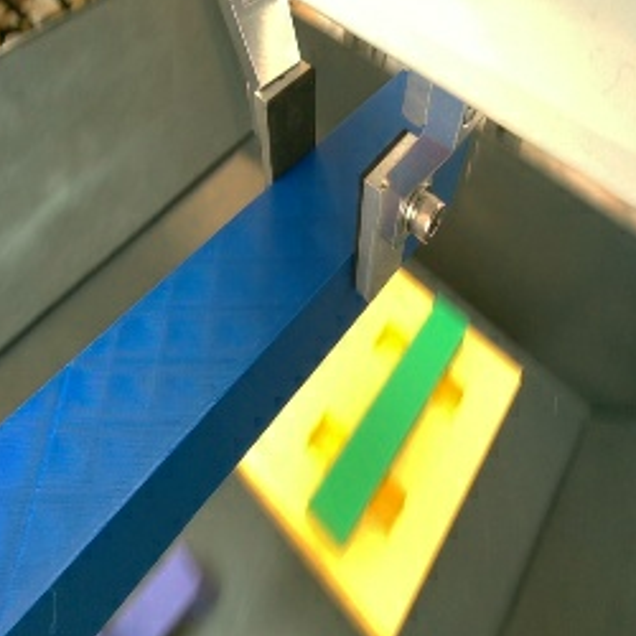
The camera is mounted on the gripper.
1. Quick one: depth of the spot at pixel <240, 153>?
Its depth is about 0.603 meters.
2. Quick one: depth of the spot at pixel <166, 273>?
Its depth is about 0.508 meters.
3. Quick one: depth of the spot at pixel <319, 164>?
Its depth is about 0.144 meters.
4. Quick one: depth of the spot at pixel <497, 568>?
Its depth is about 0.374 meters.
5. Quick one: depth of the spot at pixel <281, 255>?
Its depth is about 0.124 meters.
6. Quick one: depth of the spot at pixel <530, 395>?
Its depth is about 0.447 meters.
